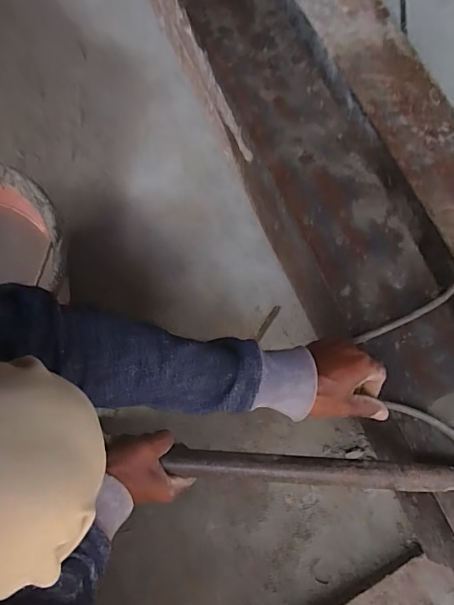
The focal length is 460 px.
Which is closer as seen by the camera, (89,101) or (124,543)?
(124,543)

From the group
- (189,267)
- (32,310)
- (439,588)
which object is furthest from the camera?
(189,267)

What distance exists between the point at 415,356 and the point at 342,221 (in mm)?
181

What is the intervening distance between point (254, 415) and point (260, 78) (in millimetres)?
434

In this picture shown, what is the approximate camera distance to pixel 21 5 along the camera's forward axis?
35.37 inches

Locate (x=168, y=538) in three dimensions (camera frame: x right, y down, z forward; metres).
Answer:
(-0.078, 0.315, 0.562)

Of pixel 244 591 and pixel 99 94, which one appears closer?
pixel 244 591

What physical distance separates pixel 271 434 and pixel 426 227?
0.344 metres

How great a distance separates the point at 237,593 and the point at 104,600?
0.171 metres

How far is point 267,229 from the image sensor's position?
668 mm

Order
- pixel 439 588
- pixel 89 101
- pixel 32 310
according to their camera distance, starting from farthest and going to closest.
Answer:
pixel 89 101, pixel 439 588, pixel 32 310

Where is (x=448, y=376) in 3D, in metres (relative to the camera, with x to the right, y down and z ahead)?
(0.243, 0.086, 0.513)

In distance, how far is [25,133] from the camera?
76.0 cm

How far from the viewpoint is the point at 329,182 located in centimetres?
59.5

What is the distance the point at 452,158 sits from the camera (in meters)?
0.680

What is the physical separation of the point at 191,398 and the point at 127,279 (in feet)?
1.044

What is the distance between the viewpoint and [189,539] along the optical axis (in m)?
0.564

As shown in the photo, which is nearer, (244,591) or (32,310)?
(32,310)

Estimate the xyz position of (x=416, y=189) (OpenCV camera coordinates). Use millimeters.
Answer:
(252, -142, 666)

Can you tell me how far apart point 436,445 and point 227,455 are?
0.743 ft

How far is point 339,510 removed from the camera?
58.9 cm

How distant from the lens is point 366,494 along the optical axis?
1.953ft

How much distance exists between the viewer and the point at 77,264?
2.218 feet
